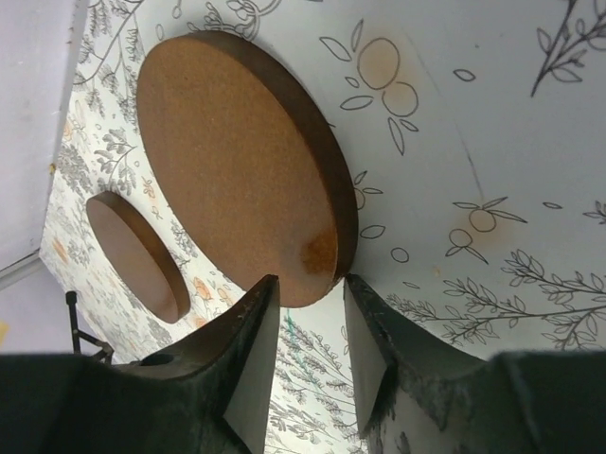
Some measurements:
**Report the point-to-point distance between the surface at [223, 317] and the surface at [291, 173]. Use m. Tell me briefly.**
Roughly 0.049 m in a straight line.

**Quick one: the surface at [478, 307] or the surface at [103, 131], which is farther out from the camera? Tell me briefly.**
It would be the surface at [103, 131].

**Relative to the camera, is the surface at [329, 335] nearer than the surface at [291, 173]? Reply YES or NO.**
NO.

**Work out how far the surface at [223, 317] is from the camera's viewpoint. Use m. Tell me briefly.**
0.100 m, roughly.

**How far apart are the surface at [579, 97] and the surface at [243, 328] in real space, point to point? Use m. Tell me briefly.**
Looks like 0.081 m.

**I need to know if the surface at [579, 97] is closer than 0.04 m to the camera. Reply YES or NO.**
NO.

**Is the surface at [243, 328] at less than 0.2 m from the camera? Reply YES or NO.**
YES.

